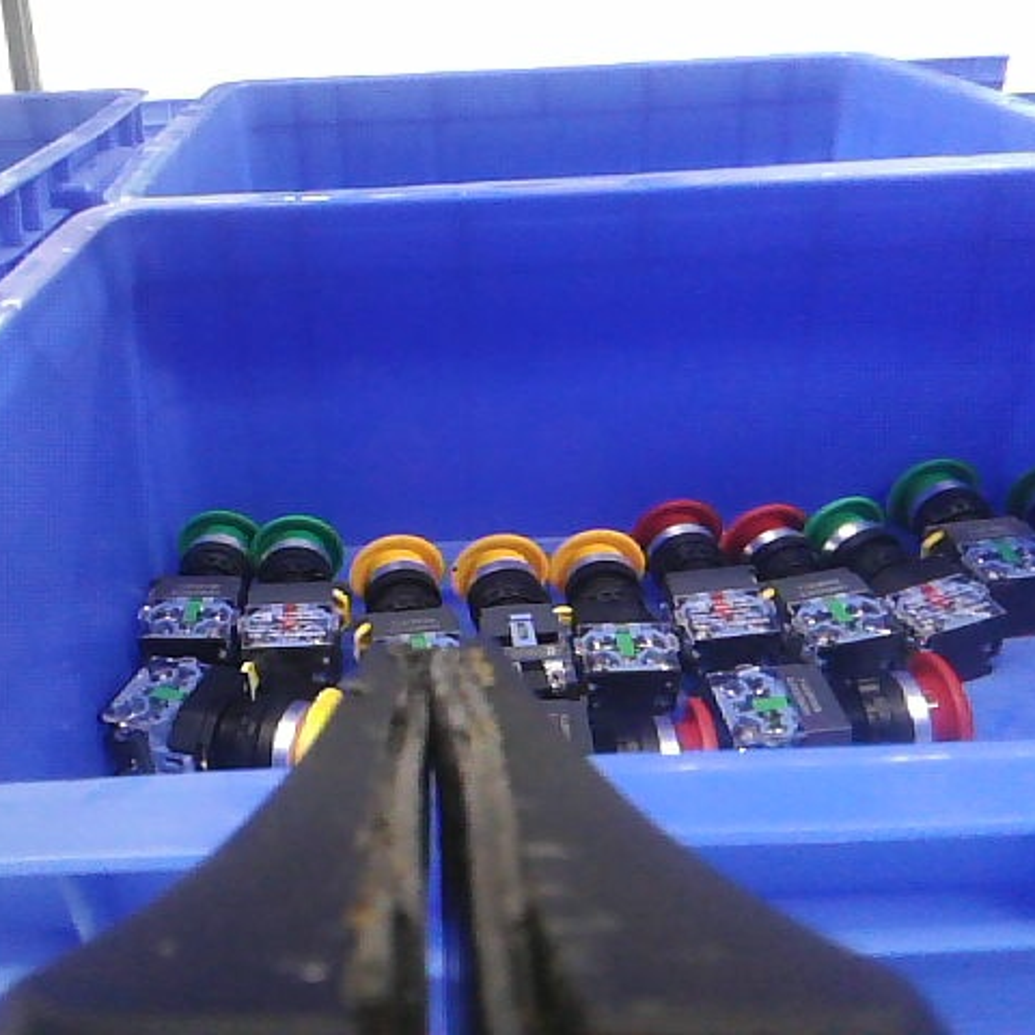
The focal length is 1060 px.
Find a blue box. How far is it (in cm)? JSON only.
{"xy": [691, 119], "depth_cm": 68.4}
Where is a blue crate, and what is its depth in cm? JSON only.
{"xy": [29, 171], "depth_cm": 46.8}
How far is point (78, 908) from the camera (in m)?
0.14
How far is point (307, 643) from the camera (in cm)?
37.2
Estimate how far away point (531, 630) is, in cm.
36.9
